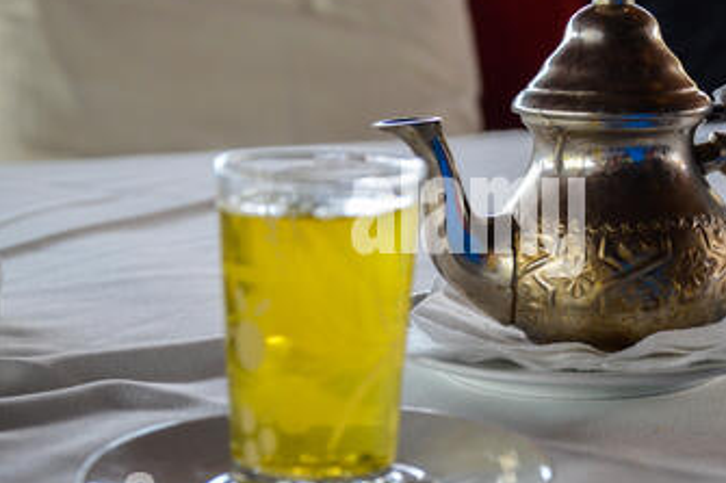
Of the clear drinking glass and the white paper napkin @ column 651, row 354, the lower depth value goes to the clear drinking glass.
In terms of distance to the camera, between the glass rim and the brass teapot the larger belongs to the brass teapot.
